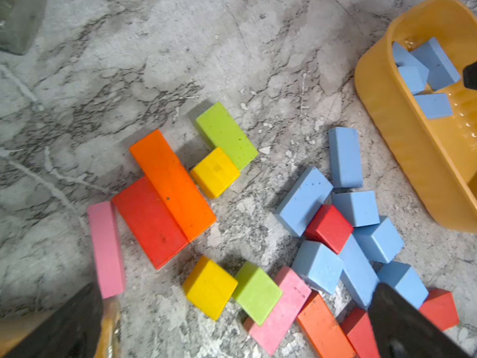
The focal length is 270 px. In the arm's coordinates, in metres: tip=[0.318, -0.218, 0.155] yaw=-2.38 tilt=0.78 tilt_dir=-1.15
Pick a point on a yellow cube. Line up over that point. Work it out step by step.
Yellow cube: at (210, 284)
Spot straight below the gripper: (178, 251)
Error right in the image ≈ 0.021 m
Error up in the image ≈ -0.019 m
Image right, in the arm's axes = (cos(yaw), sin(yaw)) = (cos(-2.38), sin(-2.38)) = (-0.724, -0.690)
Image up, in the arm's axes = (-sin(yaw), cos(yaw)) = (0.690, -0.724)
Move = error right · image right + error up · image up = 0.021 · (-0.724, -0.690) + (-0.019) · (0.690, -0.724) = (-0.028, -0.001) m
Goal = tip + move = (0.318, -0.218) + (-0.028, -0.001) = (0.290, -0.219) m
Distance to move = √((-0.028)² + (-0.001)²) = 0.028 m
Already lined up (within 0.02 m)? 0.028 ≥ 0.02, so no
